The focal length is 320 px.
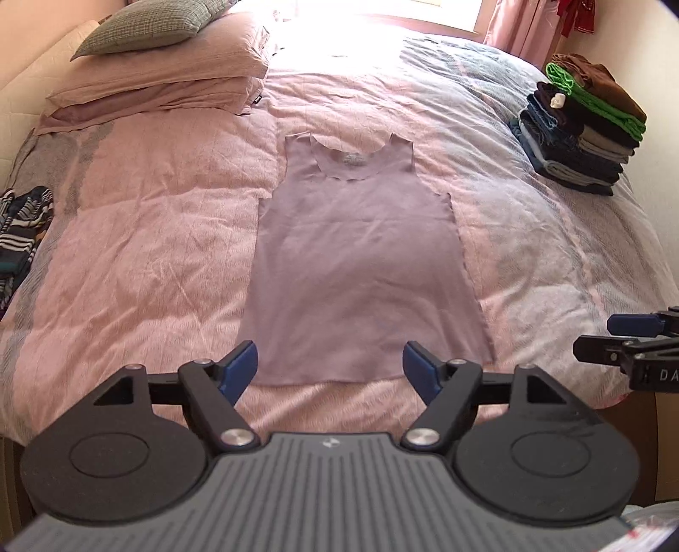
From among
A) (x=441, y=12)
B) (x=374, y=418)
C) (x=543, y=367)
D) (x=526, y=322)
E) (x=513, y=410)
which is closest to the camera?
(x=513, y=410)

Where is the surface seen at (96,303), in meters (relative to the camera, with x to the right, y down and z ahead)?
(-0.382, 0.054, 0.409)

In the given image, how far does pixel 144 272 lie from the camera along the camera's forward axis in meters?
0.435

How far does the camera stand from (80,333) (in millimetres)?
380

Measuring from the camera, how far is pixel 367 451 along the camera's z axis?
56mm

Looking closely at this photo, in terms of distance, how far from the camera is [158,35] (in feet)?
1.763

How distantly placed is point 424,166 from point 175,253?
0.508 meters

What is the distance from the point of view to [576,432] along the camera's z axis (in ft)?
0.159

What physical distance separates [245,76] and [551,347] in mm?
849

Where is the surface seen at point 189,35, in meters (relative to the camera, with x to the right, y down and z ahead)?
(-0.350, -0.578, 0.562)

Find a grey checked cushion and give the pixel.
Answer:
(144, 27)

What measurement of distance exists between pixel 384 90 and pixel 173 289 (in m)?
0.734

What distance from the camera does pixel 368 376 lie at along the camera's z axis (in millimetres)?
382

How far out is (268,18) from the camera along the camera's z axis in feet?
2.538

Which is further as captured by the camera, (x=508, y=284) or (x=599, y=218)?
(x=599, y=218)

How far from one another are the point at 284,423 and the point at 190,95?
2.531 feet

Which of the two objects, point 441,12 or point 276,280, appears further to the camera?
point 441,12

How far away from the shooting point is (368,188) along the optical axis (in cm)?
57.3
